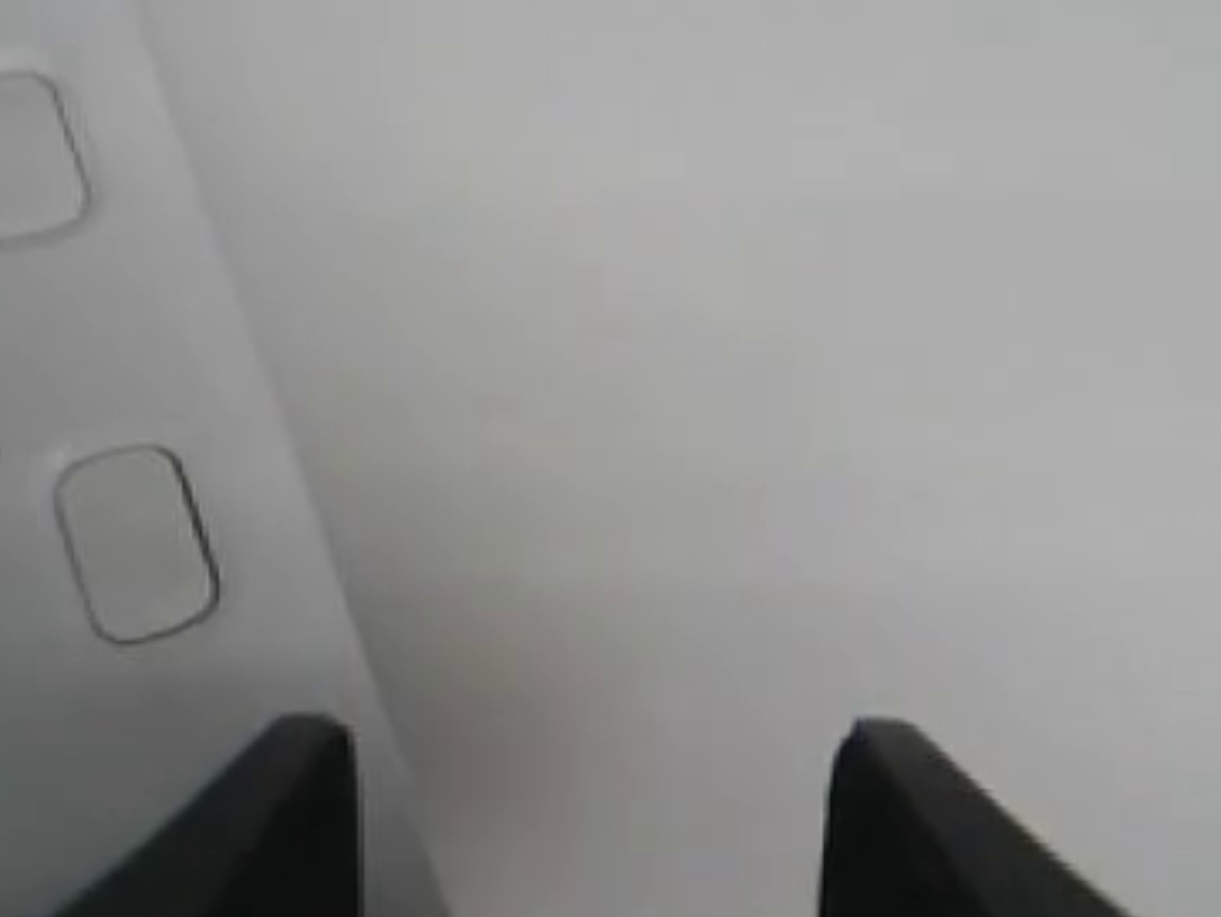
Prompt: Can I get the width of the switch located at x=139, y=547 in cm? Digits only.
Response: 1.1

